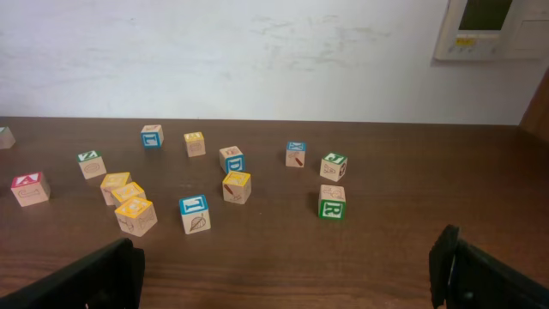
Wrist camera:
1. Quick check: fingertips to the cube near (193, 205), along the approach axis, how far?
19.7cm.
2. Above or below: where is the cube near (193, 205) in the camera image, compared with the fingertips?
Above.
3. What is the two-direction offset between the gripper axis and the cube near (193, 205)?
Left by 9.3cm and down by 11.8cm.
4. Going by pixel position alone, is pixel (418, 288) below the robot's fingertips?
Yes.
